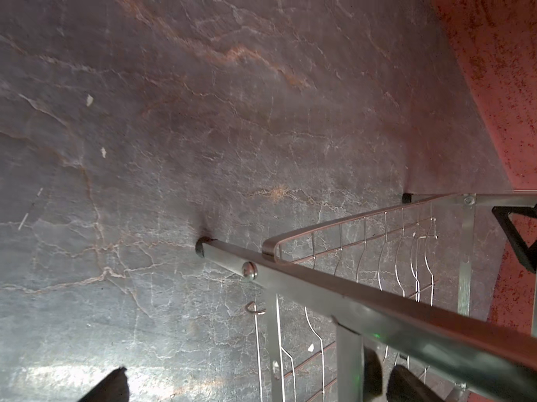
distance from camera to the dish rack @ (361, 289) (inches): 4
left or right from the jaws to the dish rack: right
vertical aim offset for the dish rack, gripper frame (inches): 1 up
